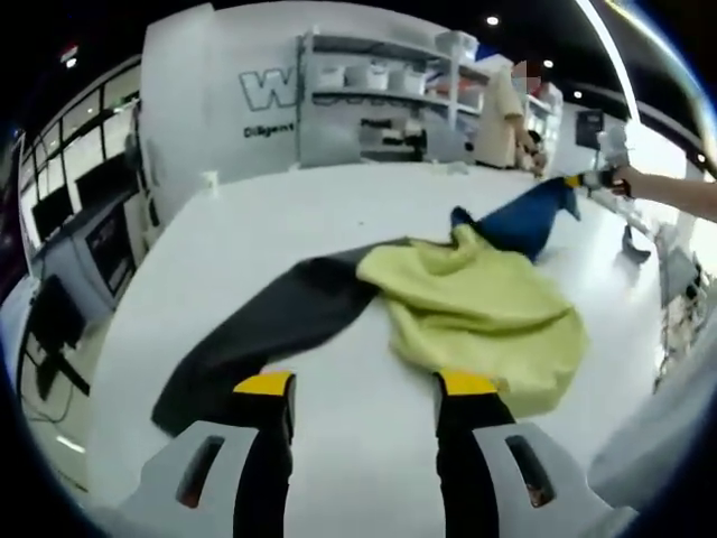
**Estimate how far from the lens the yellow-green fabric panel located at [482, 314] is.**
9.5 inches.

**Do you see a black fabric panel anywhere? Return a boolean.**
True

